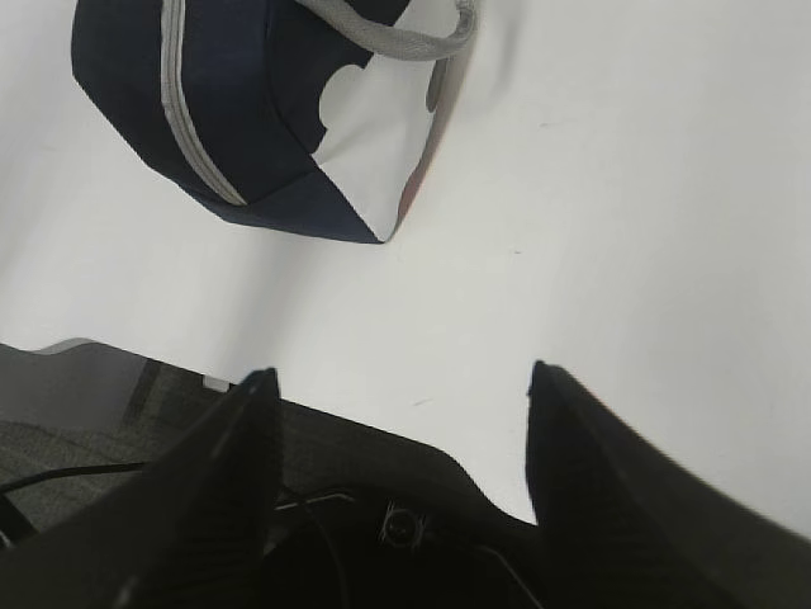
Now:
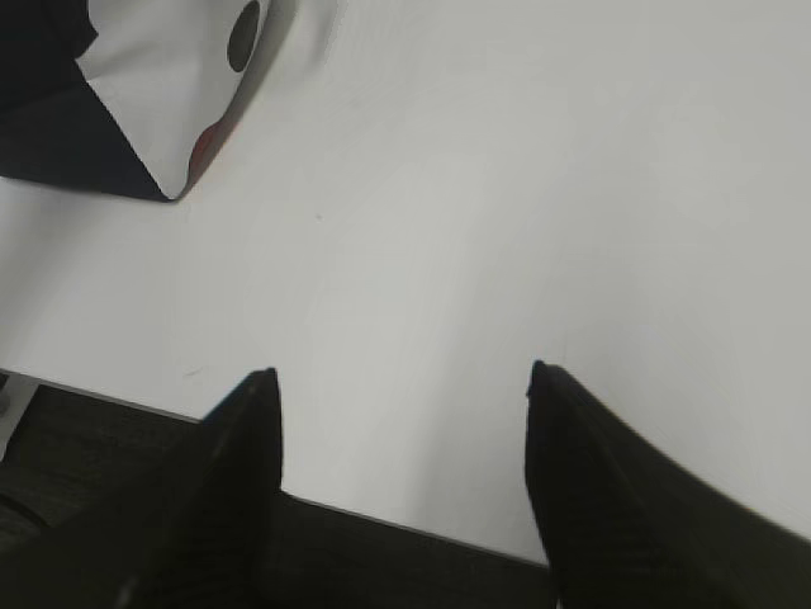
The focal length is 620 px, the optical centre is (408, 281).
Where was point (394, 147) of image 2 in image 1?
[587, 177]
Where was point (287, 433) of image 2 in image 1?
[502, 464]
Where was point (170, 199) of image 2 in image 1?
[383, 242]
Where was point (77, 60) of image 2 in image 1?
[312, 154]
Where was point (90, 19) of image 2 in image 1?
[321, 121]
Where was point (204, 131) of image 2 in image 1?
[408, 178]
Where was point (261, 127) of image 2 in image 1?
[455, 160]
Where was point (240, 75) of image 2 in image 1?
[433, 112]
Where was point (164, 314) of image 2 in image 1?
[389, 349]
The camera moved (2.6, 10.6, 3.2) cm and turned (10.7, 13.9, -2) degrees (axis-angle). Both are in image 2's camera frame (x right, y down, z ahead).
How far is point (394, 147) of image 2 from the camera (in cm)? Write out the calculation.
In image 1: (587, 177)
Lens distortion: small
Corrected for the turn = (587, 177) rotated by (-10.7, -13.9, 2) degrees = (432, 299)
Parallax in y = 299 - 147 = 152 px
Pixels from centre = 299 - 281 = 18 px
Depth = (focal length * move down - pixels from centre * move ahead) / parallax = (620 * 10.6 - 18 * 3.2) / 152 = (6572 - 57.6) / 152 = 6514.4 / 152 = 42.9 cm
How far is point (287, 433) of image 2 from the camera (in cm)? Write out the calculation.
In image 1: (502, 464)
Lens distortion: small
Corrected for the turn = (502, 464) rotated by (-10.7, -13.9, 2) degrees = (343, 598)
Parallax in y = 598 - 433 = 165 px
Pixels from centre = 598 - 281 = 317 px
Depth = (focal length * move down - pixels from centre * move ahead) / parallax = (620 * 10.6 - 317 * 3.2) / 165 = (6572 - 1014.4) / 165 = 5557.6 / 165 = 33.7 cm
